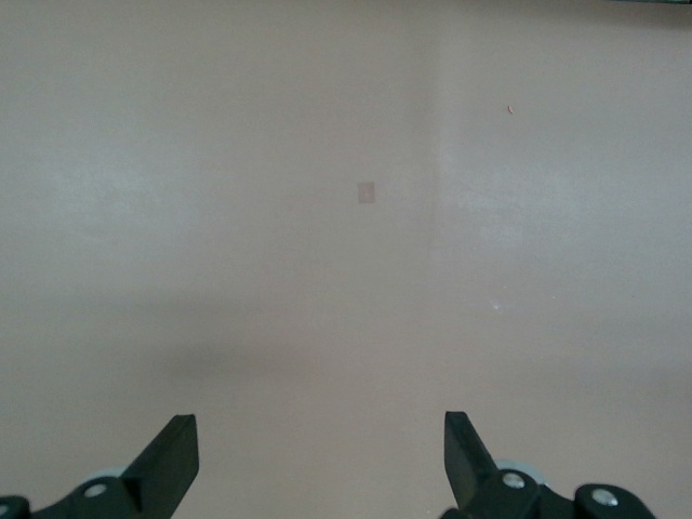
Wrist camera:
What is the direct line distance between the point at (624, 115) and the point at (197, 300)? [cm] about 65.5 cm
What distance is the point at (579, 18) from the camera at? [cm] about 57.1 cm
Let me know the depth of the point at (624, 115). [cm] about 57.9 cm
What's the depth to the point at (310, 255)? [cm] about 59.4 cm
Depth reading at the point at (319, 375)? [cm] about 60.4 cm
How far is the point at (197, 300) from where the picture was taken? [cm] about 59.9 cm
